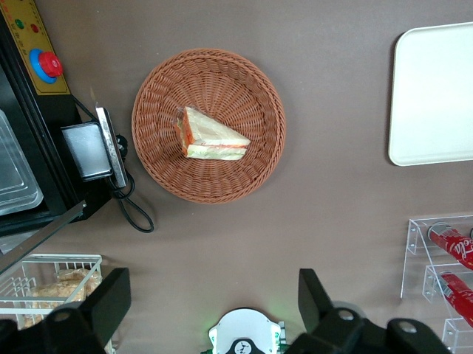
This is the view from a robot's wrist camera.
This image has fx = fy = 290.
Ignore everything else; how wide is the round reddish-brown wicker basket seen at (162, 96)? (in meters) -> around 0.290 m
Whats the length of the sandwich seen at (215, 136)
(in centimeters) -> around 13.8 cm
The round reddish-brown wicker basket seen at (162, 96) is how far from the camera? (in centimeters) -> around 56.1 cm
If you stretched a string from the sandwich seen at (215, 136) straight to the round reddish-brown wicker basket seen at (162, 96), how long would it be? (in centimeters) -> around 14.7 cm
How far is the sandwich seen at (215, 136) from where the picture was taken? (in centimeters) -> around 50.8 cm
